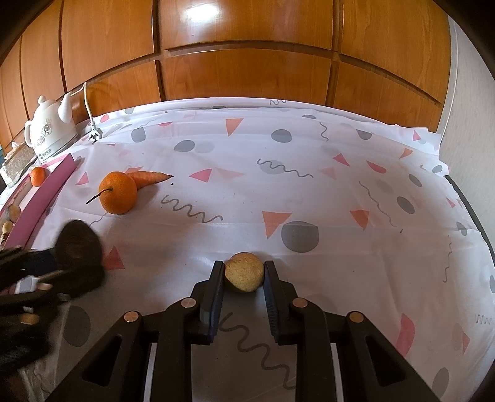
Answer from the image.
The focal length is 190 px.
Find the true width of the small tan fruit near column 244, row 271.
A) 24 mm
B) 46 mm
A
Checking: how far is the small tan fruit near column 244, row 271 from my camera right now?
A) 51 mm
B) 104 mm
B
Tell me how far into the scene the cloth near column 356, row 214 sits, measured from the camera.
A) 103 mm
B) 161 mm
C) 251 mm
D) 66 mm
B
